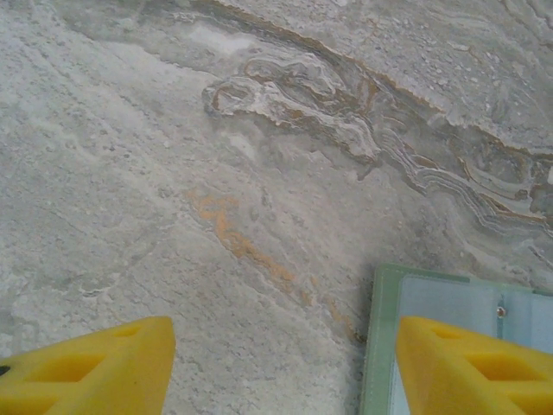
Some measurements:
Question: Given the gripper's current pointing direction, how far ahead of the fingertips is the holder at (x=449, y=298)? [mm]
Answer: About 79 mm.

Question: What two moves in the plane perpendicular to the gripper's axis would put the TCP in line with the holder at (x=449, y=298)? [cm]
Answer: Right by 9.2 cm, down by 5.4 cm.

